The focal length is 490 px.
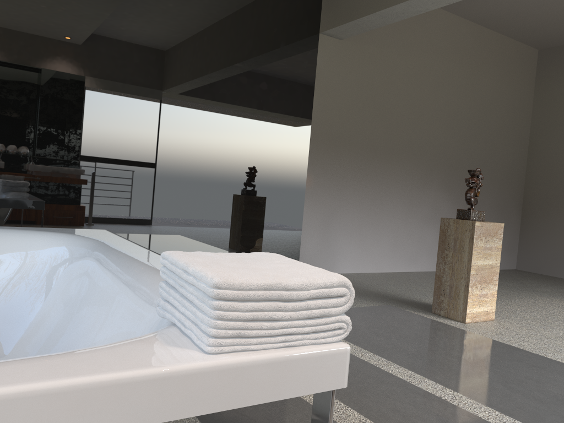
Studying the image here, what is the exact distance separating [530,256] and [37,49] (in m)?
6.20

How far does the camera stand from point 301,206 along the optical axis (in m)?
4.67

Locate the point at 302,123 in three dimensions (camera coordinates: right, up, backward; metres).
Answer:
(0.19, 0.78, -4.61)

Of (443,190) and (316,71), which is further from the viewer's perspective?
(443,190)

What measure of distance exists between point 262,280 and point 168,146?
3257mm

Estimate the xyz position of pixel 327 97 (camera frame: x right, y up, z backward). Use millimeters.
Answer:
(448, 1059, -4754)

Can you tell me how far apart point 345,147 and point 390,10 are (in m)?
1.41

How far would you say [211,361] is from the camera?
0.78 m

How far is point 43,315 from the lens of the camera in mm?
1998

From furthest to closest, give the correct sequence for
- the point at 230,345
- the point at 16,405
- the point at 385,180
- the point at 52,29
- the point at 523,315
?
1. the point at 385,180
2. the point at 523,315
3. the point at 52,29
4. the point at 230,345
5. the point at 16,405

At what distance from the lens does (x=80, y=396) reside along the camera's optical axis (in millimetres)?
667

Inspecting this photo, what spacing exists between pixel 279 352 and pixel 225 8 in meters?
3.81

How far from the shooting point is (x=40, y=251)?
2160mm

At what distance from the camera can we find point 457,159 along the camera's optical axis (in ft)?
19.3

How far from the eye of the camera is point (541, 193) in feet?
21.2

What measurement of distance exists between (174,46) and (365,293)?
2535 millimetres

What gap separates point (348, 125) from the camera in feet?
16.1

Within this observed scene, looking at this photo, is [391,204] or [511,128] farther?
[511,128]

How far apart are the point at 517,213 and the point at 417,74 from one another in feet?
8.58

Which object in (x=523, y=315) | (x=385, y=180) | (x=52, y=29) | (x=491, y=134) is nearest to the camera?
(x=52, y=29)

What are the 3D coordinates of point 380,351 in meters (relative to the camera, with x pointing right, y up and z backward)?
(0.51, -0.75, -2.54)

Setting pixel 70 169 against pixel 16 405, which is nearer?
pixel 16 405

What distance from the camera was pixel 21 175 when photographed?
3373mm
